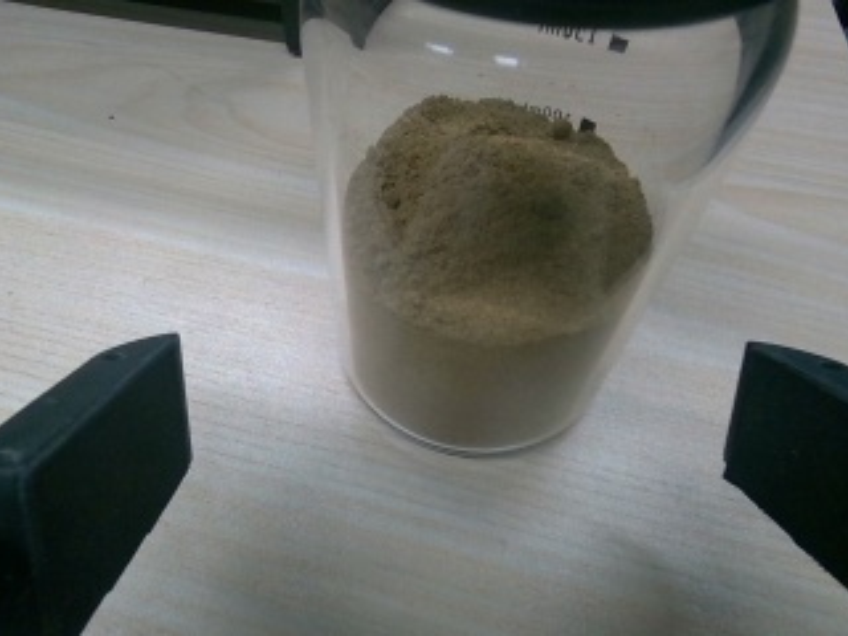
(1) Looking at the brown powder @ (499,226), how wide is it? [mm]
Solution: Looks like 58mm.
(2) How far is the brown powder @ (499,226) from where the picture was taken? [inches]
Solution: 3.7in, roughly.
